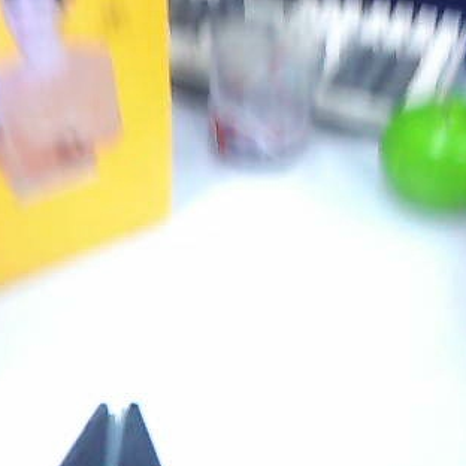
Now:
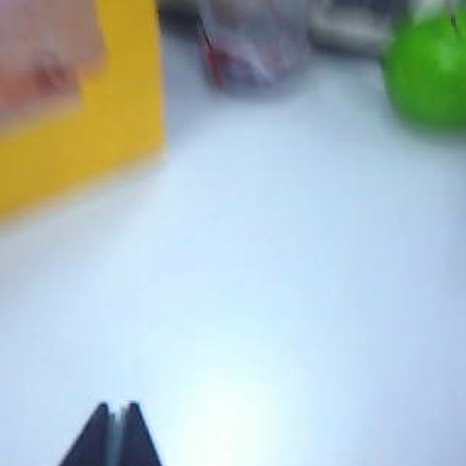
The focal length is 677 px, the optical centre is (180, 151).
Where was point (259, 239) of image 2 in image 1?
[257, 310]
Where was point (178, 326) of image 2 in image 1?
[178, 392]
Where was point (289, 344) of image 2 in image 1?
[282, 415]
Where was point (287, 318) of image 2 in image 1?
[281, 390]
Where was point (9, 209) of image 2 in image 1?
[22, 271]
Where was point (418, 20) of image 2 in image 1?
[411, 106]
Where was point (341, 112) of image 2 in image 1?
[338, 188]
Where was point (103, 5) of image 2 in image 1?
[123, 87]
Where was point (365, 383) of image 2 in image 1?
[353, 457]
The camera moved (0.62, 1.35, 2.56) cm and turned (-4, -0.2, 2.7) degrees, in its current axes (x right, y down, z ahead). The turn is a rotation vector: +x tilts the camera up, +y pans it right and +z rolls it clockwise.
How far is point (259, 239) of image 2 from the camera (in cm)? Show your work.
In image 1: (257, 310)
Lens distortion: small
Without the rotation = (257, 310) rotated by (4, 0.2, -2.7) degrees = (265, 257)
Parallax in y = 257 - 239 = 18 px
Pixels from centre = 257 - 151 = 106 px
Depth = (focal length * move down - pixels from centre * move ahead) / parallax = (677 * 1.35 - 106 * 2.56) / 18 = (913.95 - 271.36) / 18 = 642.59 / 18 = 35.7 cm
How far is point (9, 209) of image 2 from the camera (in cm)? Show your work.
In image 1: (22, 271)
Lens distortion: small
Without the rotation = (22, 271) rotated by (4, 0.2, -2.7) degrees = (31, 230)
Parallax in x = 31 - 9 = 22 px
Pixels from centre = 31 - 180 = -149 px
Depth = (focal length * move right - pixels from centre * move ahead) / parallax = (677 * 0.62 - (-149) * 2.56) / 22 = (419.74 - (-381.44)) / 22 = 801.18 / 22 = 36.4 cm
